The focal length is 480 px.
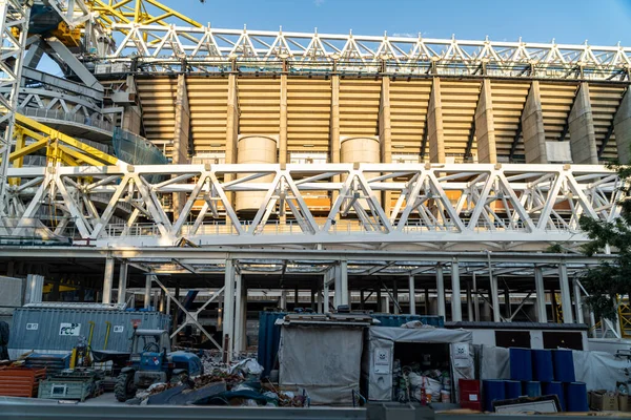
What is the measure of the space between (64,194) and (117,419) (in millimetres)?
31562

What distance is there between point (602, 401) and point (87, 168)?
3083 cm

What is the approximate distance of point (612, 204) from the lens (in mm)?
31969

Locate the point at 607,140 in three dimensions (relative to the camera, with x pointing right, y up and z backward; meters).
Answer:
(34.99, 8.39, -57.41)

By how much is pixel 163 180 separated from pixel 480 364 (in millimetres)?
44336

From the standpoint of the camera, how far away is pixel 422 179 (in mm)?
31875

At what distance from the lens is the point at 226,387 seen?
1321 cm

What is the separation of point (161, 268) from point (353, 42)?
35.8 metres

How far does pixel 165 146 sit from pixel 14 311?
36075mm

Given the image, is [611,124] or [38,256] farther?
[611,124]

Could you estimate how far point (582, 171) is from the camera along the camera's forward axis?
33.2m

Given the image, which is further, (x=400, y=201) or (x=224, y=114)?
(x=224, y=114)

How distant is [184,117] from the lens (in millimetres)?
50344

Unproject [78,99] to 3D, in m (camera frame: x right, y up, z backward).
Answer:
(-23.54, 11.01, -47.53)

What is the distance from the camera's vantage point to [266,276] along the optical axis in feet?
108

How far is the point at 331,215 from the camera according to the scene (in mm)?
30078

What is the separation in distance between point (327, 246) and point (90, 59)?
36.4 metres

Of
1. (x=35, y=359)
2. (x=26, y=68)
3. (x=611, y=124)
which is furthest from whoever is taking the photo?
(x=611, y=124)

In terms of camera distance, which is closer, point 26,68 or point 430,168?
point 430,168

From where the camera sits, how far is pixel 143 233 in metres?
52.2

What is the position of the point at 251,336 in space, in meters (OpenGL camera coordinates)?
(-5.80, -11.55, -43.66)

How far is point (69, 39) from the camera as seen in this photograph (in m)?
49.5

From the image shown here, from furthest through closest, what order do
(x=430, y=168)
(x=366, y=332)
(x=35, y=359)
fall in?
(x=430, y=168) > (x=35, y=359) > (x=366, y=332)
